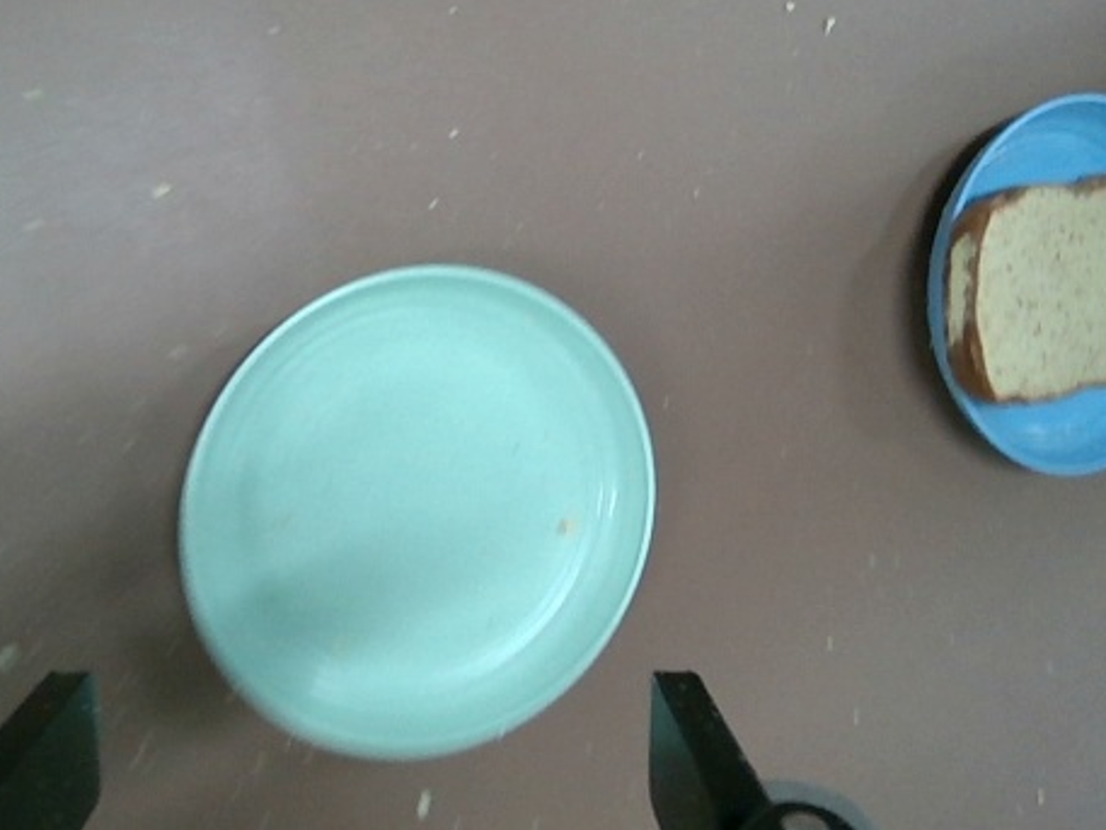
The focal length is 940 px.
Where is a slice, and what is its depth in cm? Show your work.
Position in the image: (1034, 277)
Opposite edges: (1032, 186), (1037, 399)
Apparent size = sqrt((1037 - 1032)**2 + (399 - 186)**2) = 213 px
Real size ~ 10.5 cm
Distance = focal length * real size / apparent size = 940 * 10.5 / 213 = 46.3 cm
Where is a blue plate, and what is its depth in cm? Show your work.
Position in the image: (1087, 134)
Opposite edges: (1064, 98), (1064, 473)
Apparent size = 473 - 98 = 375 px
Real size ~ 19.6 cm
Distance = focal length * real size / apparent size = 940 * 19.6 / 375 = 49.1 cm
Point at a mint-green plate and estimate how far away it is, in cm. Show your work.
Position in the image: (419, 490)
Opposite edges: (416, 267), (416, 756)
Apparent size = 756 - 267 = 489 px
Real size ~ 20.2 cm
Distance = focal length * real size / apparent size = 940 * 20.2 / 489 = 38.8 cm
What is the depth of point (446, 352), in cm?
39.0
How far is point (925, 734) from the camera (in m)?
0.502
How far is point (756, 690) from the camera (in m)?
0.464
